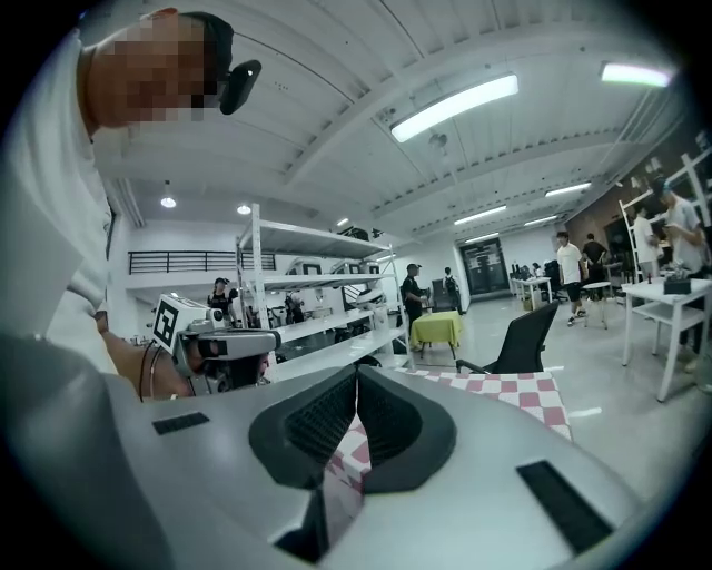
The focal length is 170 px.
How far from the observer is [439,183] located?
2462 millimetres

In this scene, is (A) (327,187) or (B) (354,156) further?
(A) (327,187)

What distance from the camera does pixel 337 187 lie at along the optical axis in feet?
8.05

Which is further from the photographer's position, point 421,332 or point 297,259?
point 421,332

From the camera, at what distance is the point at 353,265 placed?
6.843 feet

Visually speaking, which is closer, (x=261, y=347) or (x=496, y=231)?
(x=261, y=347)

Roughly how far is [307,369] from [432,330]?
1901mm

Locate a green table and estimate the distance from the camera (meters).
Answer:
[436,328], 2.365 meters

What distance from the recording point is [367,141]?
1617 mm

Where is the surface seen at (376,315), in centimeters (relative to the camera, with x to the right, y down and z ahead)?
(23.5, 37.1, 195.4)

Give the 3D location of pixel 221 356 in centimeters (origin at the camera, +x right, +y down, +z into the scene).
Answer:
(-17.0, 9.1, 16.8)

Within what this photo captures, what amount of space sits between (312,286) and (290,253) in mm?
486

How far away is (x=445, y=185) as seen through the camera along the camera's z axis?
2.41 metres

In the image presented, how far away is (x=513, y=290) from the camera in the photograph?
4.51 meters

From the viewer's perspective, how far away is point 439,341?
7.560 feet

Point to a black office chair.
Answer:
(517, 340)

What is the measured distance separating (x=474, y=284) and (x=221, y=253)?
387.54 inches

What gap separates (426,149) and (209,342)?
2.70 meters

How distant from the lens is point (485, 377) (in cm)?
56.5
